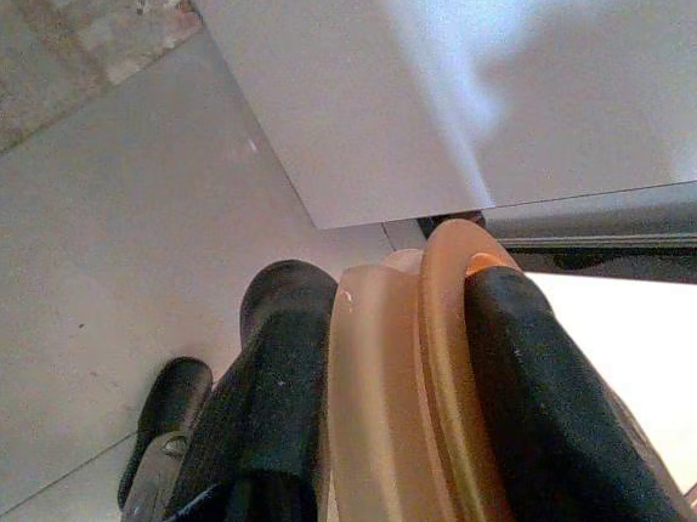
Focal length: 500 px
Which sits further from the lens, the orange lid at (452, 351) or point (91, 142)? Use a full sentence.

Of point (91, 142) and the orange lid at (452, 351), the more distant from the viewpoint is point (91, 142).

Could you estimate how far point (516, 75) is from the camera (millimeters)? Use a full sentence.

The depth of point (516, 75) is 211mm.

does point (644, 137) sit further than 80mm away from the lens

Yes.

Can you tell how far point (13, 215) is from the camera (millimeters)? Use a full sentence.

The distance between the lens and point (13, 215) is 559mm.

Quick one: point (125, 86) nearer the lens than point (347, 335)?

No.

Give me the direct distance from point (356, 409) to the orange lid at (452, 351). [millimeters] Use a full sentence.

A straight line from point (356, 409) to the orange lid at (452, 351) would be 17mm long.

